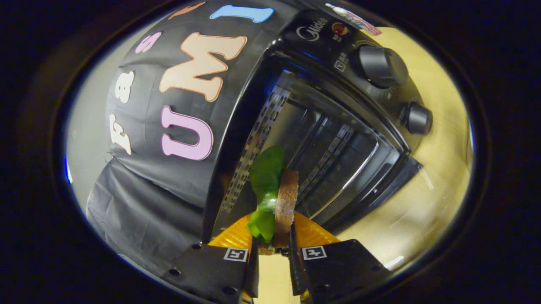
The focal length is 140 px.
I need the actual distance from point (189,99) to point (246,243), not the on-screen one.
~615 millimeters

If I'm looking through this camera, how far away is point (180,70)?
~356 millimeters

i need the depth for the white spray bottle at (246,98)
Not found

